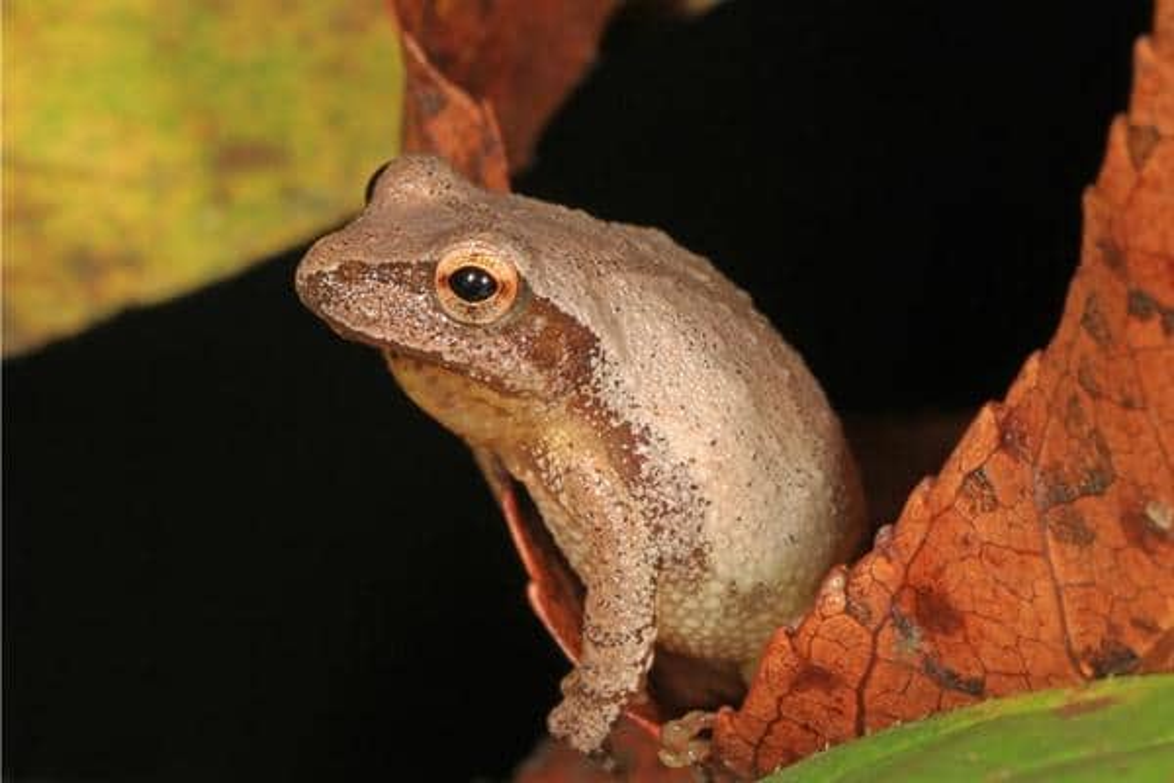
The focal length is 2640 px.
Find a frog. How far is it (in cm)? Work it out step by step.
Position in the image: (607, 414)
Opposite edges: (378, 173), (795, 619)
Size in the image = sqrt((795 - 378)**2 + (619 - 173)**2) = 611 px
Real size ~ 2.6 cm
Depth = focal length * real size / size in the image = 2640 * 2.6 / 611 = 11.2 cm
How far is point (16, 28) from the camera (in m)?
0.111
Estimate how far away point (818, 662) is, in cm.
9.6
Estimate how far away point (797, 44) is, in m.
0.132
